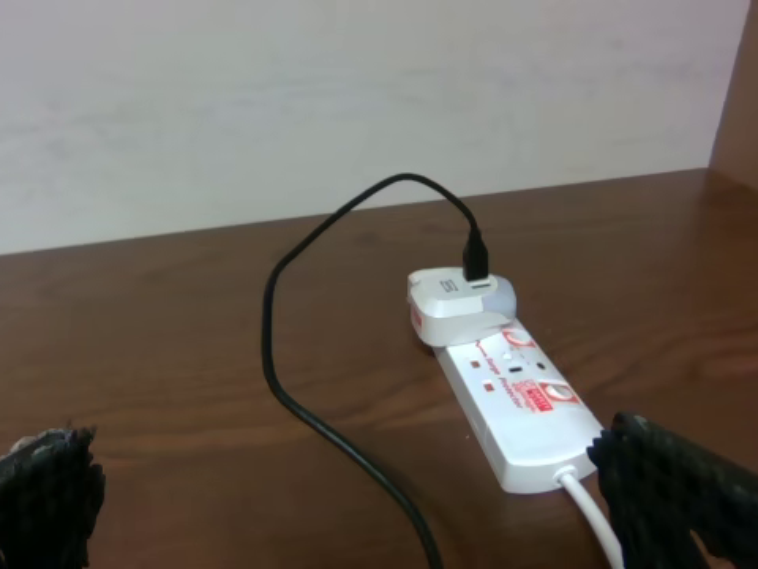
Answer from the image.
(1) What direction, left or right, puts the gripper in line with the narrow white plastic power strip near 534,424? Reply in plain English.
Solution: Right!
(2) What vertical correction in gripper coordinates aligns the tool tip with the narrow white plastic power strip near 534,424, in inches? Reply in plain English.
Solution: Shift 4.7 inches down.
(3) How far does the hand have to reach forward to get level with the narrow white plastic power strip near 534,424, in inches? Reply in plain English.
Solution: Something like 6.1 inches.
